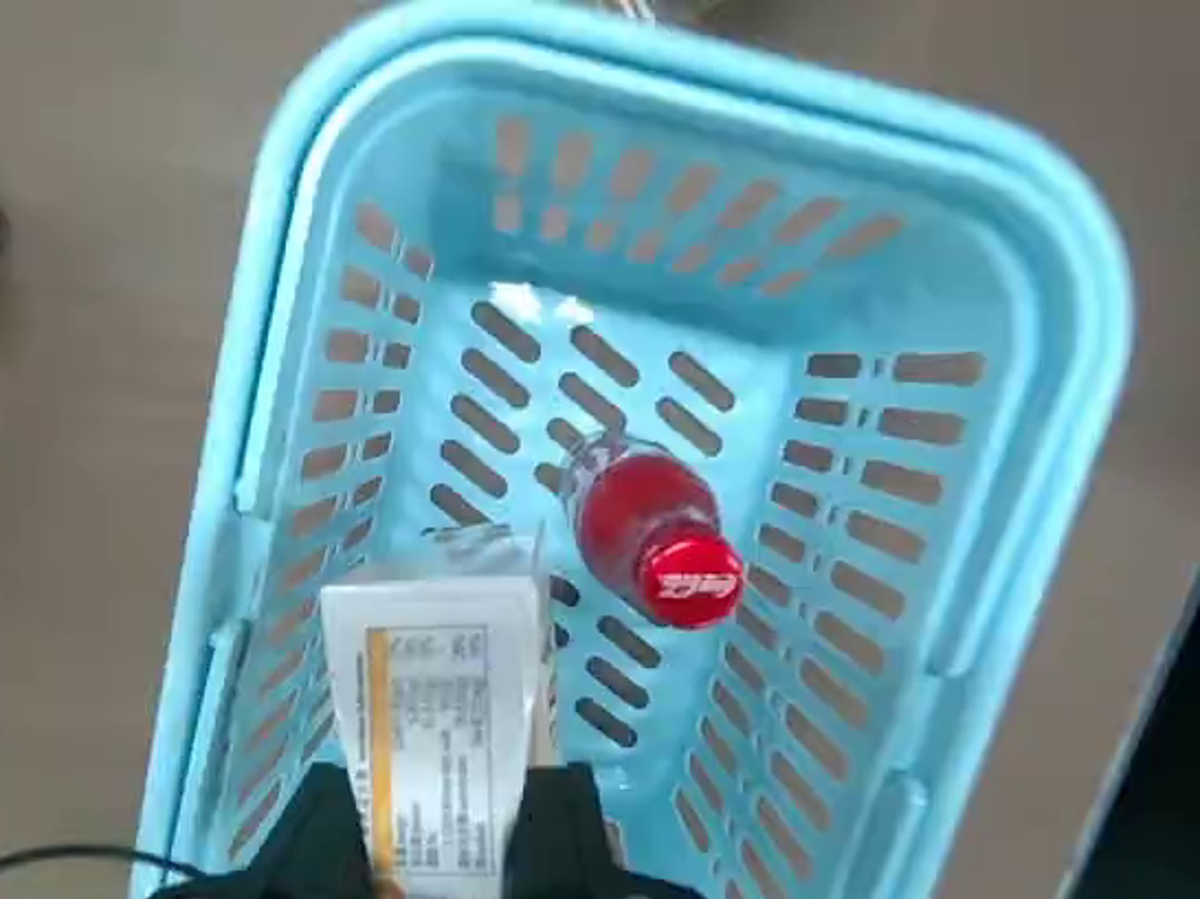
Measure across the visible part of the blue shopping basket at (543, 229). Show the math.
Actual span ≈ 23.1 cm
Edge pixels: (214, 406), (1057, 557)
Span in pixels = √((1057 - 214)² + (557 - 406)²) = 856 px
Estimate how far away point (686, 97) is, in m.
0.210
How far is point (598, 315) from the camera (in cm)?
39.2
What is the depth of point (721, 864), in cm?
35.1
